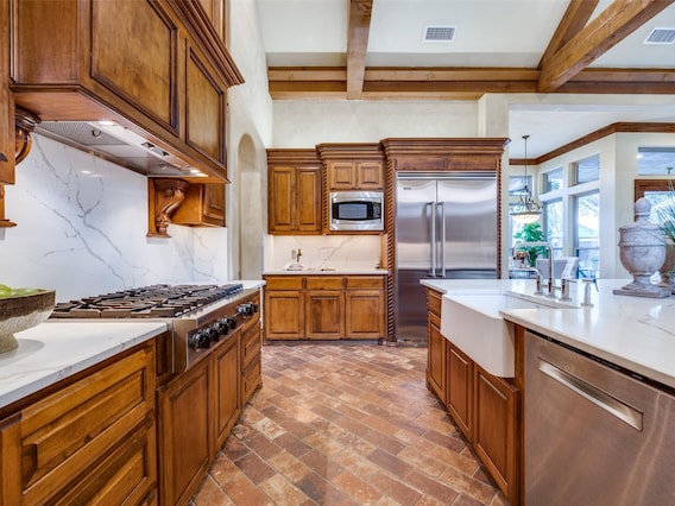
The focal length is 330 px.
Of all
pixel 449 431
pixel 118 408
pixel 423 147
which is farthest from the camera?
pixel 423 147

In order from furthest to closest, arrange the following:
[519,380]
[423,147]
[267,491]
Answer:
1. [423,147]
2. [267,491]
3. [519,380]

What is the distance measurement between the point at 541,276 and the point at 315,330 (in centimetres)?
282

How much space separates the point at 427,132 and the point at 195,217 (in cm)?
371

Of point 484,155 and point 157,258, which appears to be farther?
point 484,155

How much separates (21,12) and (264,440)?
225 centimetres

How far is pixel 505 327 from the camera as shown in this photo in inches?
56.7

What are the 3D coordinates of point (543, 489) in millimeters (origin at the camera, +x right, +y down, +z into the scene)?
(773, 888, 1220)

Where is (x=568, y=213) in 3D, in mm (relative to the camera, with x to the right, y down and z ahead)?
(4954, -852, 6962)

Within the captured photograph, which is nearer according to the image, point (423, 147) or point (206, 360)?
point (206, 360)

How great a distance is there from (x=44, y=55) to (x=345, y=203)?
345cm

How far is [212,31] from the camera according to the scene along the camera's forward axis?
1.89 m

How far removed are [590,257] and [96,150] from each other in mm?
8122

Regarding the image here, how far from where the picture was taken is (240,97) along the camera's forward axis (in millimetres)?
3205

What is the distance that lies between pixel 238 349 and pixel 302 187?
2.80 meters

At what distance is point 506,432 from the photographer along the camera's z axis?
147 centimetres

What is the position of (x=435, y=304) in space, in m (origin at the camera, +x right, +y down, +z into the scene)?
(0.75, 0.40, 2.50)

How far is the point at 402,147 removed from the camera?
4.09 meters

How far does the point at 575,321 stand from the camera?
1.19 m

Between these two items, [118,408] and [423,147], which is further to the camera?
[423,147]

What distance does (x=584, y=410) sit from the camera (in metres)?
1.02

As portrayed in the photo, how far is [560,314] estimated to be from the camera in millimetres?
1332

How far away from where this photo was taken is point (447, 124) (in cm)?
480
